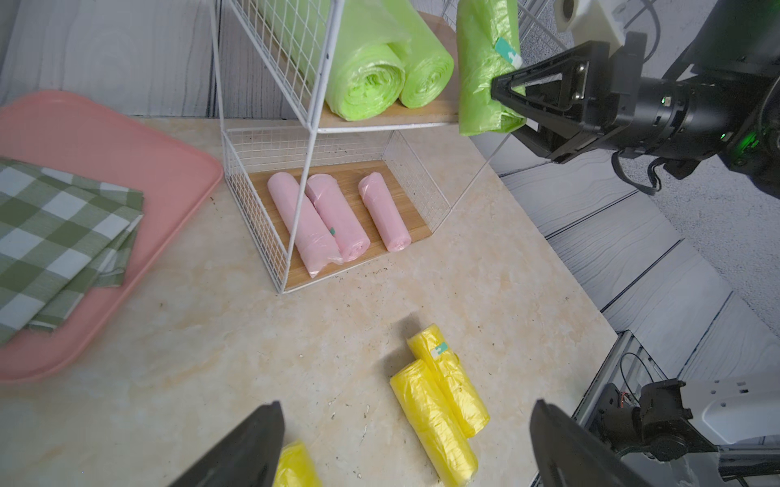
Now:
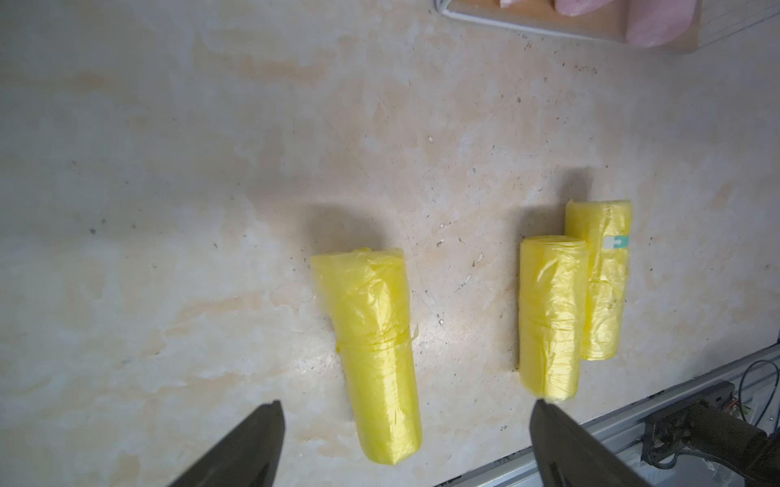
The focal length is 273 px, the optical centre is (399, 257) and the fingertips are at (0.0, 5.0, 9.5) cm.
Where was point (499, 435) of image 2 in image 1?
out of view
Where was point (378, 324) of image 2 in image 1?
out of view
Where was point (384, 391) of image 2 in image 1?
out of view
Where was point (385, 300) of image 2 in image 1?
[293, 482]
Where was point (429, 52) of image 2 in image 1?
[283, 313]
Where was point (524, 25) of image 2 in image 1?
[333, 273]
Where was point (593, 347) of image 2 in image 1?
[470, 423]
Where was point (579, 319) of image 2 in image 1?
[443, 411]
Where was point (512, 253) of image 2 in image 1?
[389, 391]
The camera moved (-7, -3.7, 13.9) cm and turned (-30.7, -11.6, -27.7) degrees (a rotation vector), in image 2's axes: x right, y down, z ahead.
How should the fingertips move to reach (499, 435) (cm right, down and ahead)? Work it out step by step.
In image 1: out of view, so can't triangulate
Estimated depth ≈ 28.5 cm
Right of the camera ≈ 10.3 cm
Down from the camera ≈ 17.3 cm
From the fingertips = (right, down, depth) - fingertips = (10.3, 17.3, 28.5) - (0.0, 5.0, 9.5) = (10.3, 12.3, 19.0) cm
Would closing now pinch that exact spot? no
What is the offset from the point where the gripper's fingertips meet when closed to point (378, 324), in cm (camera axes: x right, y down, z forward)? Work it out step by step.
In image 1: out of view, so can't triangulate
Estimated depth ≈ 16.9 cm
Right of the camera ≈ -1.3 cm
Down from the camera ≈ 3.8 cm
From the fingertips = (right, down, depth) - fingertips = (-1.3, 3.8, 16.9) - (0.0, 5.0, 9.5) = (-1.3, -1.2, 7.4) cm
Would closing now pinch that exact spot? no
